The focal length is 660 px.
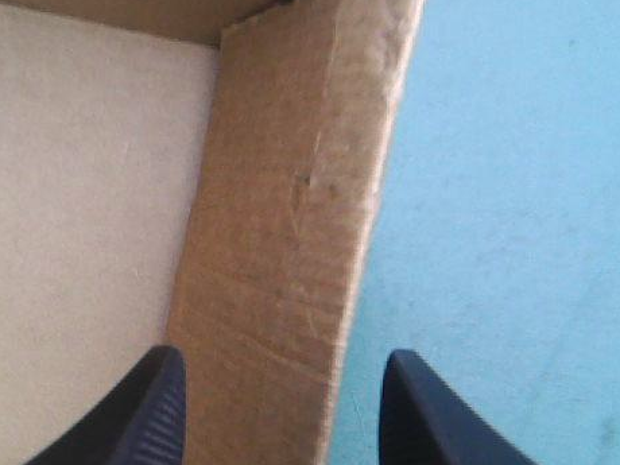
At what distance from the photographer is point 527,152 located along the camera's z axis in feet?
0.848

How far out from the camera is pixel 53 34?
9.14 inches

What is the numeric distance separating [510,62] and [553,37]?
19 millimetres

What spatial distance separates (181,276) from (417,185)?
9.5cm

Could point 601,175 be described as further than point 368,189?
Yes

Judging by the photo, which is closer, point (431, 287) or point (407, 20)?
point (407, 20)

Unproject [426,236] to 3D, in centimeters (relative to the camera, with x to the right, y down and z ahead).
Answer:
(4.4, 0.1, 25.5)

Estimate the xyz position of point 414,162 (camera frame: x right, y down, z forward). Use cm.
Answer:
(4.0, -2.7, 25.5)

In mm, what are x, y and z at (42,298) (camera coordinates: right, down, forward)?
(-95, 23, 233)

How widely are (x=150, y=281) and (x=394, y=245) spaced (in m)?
0.092

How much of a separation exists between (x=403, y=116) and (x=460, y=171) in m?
0.030

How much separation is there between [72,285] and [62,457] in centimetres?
16.3

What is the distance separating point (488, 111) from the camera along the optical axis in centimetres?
25.7

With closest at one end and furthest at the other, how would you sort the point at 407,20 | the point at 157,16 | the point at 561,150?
the point at 407,20, the point at 157,16, the point at 561,150

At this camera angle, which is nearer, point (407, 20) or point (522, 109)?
point (407, 20)

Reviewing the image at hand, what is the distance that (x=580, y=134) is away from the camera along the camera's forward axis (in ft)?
0.853

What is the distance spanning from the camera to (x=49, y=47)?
232 millimetres

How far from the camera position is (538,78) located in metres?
0.259

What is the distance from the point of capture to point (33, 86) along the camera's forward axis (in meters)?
0.232

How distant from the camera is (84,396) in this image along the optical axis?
23.4 cm

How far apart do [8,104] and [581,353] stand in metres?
0.229

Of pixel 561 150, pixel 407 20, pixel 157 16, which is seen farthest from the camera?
pixel 561 150

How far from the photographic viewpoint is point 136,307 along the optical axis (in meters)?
0.235
